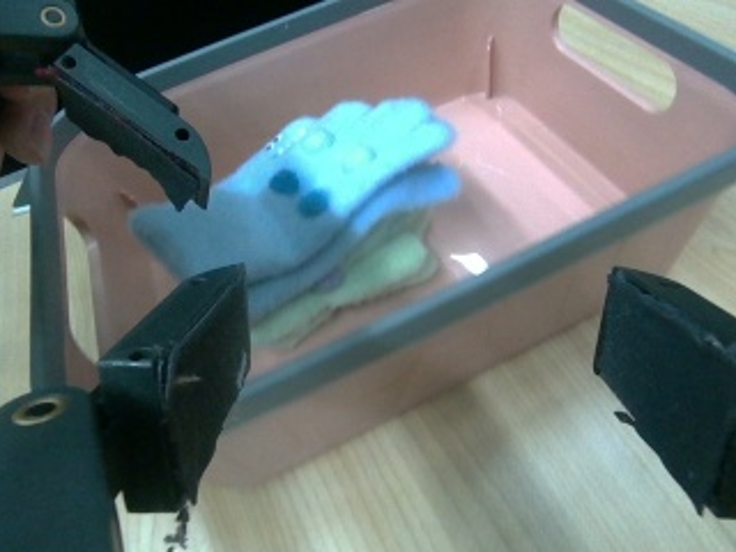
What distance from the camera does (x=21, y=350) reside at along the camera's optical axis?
27.2 cm

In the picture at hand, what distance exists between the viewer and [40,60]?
0.367 ft

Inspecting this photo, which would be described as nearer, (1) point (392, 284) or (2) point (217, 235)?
(2) point (217, 235)

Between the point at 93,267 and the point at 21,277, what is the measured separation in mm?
115

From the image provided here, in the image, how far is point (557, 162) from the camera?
28.1 centimetres

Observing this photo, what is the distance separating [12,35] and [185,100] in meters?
0.165

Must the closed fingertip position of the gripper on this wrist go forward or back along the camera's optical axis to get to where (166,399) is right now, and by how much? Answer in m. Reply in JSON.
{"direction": "back", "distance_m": 0.055}

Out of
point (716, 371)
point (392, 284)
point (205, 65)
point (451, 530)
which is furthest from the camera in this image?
point (205, 65)

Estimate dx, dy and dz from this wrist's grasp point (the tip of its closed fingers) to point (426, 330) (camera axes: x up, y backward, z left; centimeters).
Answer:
(-1.0, -3.7, -0.7)

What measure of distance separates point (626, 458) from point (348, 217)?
143 mm

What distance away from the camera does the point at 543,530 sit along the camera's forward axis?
0.182 m

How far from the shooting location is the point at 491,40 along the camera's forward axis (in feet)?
0.979

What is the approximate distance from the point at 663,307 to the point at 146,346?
7.5cm

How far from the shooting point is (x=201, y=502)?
0.209 metres

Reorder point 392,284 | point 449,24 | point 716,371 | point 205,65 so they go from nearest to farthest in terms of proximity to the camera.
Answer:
1. point 716,371
2. point 392,284
3. point 205,65
4. point 449,24

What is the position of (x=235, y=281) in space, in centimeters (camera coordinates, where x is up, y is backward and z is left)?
(-0.1, -8.2, 2.1)

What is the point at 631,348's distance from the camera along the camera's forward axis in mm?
85

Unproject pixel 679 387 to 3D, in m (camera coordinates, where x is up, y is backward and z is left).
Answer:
(-0.017, -0.075, -0.047)

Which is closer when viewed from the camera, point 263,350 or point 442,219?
point 263,350

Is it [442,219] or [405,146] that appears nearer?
[405,146]

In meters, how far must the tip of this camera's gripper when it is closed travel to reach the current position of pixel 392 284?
0.106

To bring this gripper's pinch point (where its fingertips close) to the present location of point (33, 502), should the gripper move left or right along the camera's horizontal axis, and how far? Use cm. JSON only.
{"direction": "left", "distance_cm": 3.9}

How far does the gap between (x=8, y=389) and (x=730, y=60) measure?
35.5cm

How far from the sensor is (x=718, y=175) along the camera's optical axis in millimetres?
156

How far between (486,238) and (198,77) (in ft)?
0.562

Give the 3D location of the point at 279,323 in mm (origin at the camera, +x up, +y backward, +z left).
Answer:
(-20, -210, 37)

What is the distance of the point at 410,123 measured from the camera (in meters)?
0.211
